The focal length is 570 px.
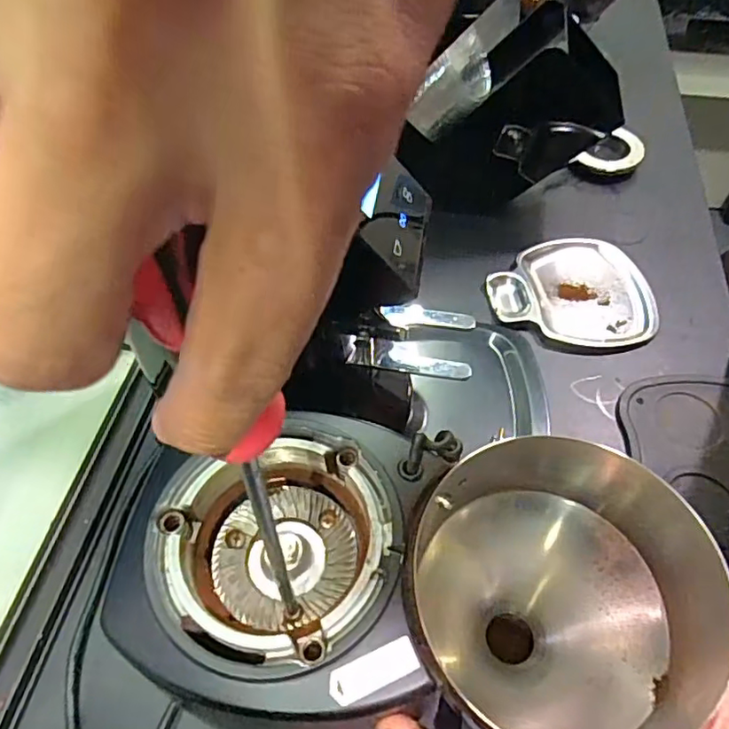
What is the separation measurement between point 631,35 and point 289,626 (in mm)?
1610

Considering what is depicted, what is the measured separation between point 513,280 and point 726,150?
1791mm

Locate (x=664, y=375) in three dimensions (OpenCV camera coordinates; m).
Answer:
(0.315, 0.012, 0.599)

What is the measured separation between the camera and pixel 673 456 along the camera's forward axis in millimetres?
544

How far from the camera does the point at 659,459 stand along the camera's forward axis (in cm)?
54.2

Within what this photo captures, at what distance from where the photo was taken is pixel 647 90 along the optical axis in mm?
1586

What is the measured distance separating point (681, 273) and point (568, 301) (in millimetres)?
148

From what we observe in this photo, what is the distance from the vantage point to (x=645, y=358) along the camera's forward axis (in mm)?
611

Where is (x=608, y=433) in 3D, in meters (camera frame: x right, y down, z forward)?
(0.245, 0.069, 0.573)

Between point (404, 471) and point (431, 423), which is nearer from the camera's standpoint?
point (404, 471)

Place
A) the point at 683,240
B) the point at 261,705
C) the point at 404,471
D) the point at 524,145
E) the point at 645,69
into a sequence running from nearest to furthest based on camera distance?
the point at 261,705 < the point at 404,471 < the point at 683,240 < the point at 524,145 < the point at 645,69

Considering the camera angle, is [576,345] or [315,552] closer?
[315,552]

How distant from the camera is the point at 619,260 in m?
0.689

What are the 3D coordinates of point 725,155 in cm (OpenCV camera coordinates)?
(124.4, -72.1, 196.8)

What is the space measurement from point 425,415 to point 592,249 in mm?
307

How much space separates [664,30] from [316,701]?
1622 mm

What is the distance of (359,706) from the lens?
0.665ft

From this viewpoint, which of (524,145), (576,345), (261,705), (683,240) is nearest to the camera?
(261,705)

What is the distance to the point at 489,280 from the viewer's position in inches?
26.33

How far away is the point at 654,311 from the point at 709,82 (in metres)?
1.060

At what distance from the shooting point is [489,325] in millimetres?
634

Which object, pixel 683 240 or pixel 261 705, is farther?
pixel 683 240

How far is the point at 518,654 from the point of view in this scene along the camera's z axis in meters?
0.332
